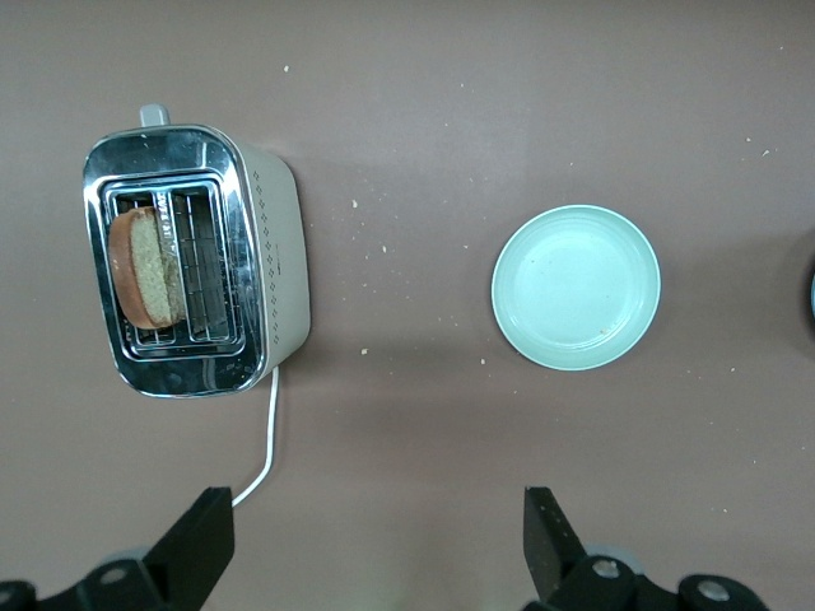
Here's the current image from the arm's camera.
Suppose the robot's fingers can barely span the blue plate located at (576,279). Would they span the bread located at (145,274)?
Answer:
Yes.
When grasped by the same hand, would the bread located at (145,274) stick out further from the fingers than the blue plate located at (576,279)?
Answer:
No.
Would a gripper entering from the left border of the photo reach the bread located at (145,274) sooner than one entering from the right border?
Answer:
Yes.
